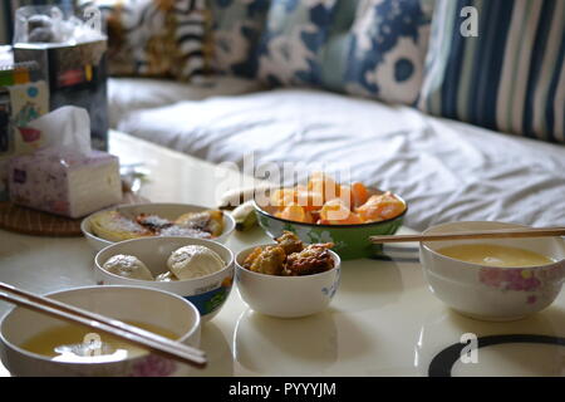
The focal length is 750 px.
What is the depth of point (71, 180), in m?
1.23
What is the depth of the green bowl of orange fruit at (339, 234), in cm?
110.0
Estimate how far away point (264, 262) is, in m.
0.89
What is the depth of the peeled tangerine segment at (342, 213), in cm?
108.1
